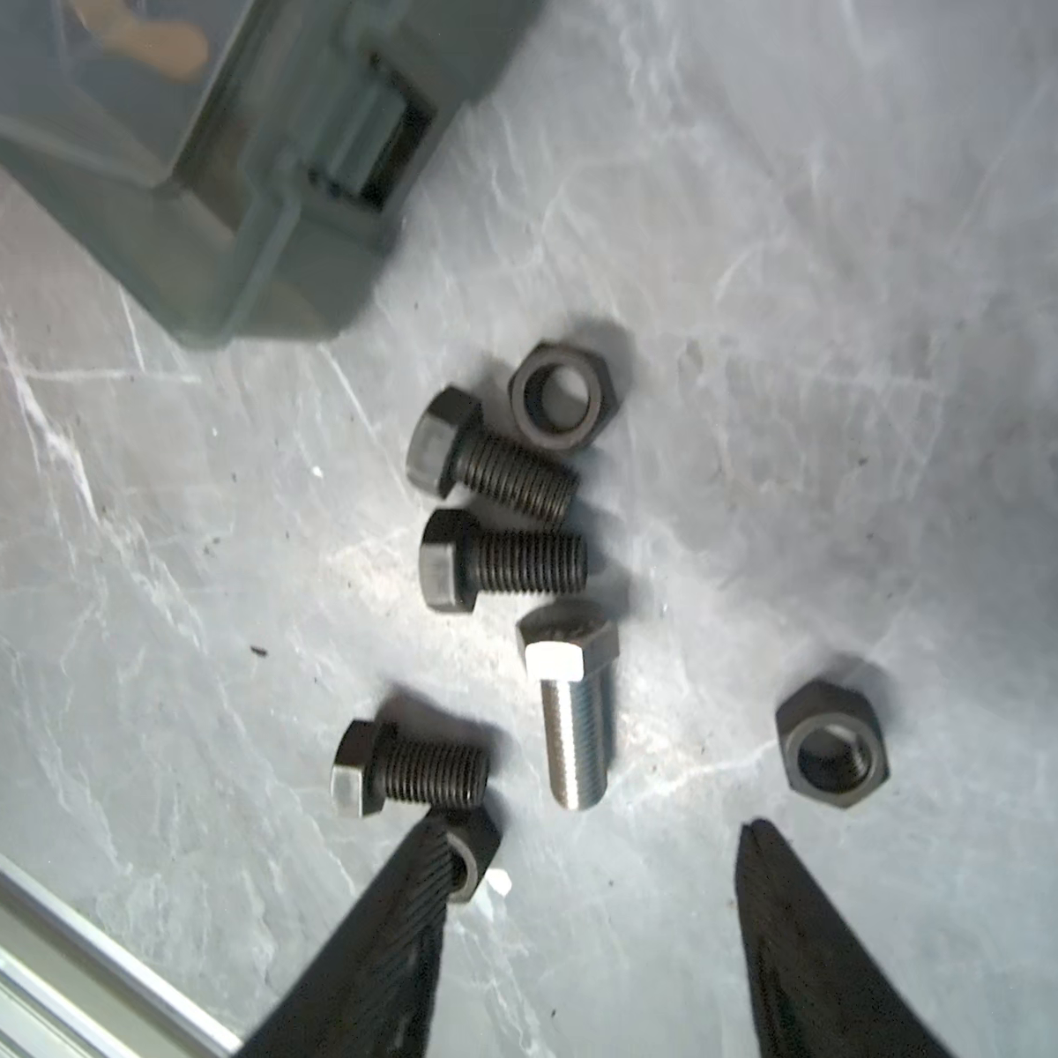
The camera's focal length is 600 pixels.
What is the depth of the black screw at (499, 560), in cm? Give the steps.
True span ≈ 4.0 cm
Endpoints: (419, 560), (585, 560)
Span in pixels = 585 - 419 = 166 px
Distance from the camera = focal length × true span / span in pixels = 600 × 4.0 / 166 = 14.5 cm
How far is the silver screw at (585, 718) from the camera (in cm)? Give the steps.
True span ≈ 5.0 cm
Endpoints: (561, 601), (601, 797)
Span in pixels = √((601 - 561)² + (797 - 601)²) = 200 px
Distance from the camera = focal length × true span / span in pixels = 600 × 5.0 / 200 = 15.0 cm
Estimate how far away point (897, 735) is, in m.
0.15
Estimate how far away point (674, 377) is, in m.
0.15
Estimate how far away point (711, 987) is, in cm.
17.3
